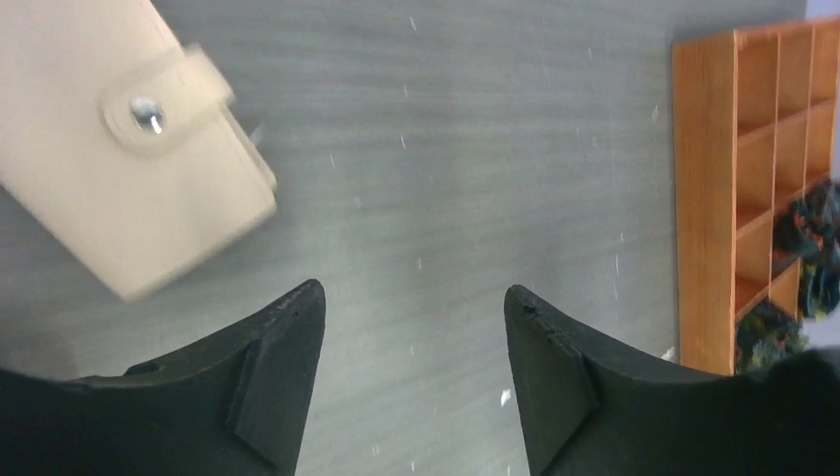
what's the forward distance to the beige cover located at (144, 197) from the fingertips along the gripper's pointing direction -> 2.8 cm
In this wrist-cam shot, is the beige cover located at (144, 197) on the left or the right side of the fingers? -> left
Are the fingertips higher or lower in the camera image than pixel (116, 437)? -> higher
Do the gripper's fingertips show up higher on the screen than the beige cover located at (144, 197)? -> no
